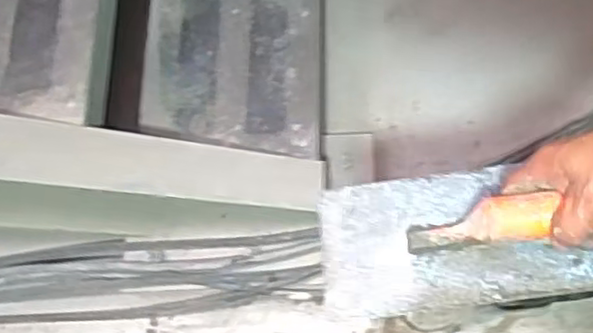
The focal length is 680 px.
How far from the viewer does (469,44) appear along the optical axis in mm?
1332

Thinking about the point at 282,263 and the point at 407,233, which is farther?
the point at 282,263

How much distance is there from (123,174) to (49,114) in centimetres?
11.8

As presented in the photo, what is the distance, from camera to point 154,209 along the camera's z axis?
3.615 feet

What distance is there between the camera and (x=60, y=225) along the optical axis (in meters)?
1.106

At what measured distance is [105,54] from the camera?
98.0cm

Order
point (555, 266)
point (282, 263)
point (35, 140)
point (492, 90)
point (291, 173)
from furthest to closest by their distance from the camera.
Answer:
point (492, 90), point (282, 263), point (291, 173), point (35, 140), point (555, 266)

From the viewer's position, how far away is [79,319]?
1.190 meters

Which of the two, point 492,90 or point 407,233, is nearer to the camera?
point 407,233

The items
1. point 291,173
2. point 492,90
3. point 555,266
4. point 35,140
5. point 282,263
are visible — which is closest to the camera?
point 555,266

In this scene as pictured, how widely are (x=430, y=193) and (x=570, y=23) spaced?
38.63 inches

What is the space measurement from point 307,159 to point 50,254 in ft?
1.546

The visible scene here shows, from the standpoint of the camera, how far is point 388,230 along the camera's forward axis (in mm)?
542

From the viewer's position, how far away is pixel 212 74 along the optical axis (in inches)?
43.65

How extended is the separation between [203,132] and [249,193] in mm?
163

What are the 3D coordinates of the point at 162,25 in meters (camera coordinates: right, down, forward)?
(-0.209, -0.230, 1.156)

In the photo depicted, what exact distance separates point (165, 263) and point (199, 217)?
0.088 m

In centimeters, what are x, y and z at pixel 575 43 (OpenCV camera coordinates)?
(58.2, -25.8, 132.9)

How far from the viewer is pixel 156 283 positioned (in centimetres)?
112.8

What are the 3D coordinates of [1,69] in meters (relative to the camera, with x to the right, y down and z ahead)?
(-0.375, -0.128, 0.974)

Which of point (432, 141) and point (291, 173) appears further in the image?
point (432, 141)

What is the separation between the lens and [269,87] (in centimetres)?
108.3

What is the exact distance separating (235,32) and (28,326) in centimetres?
57.9
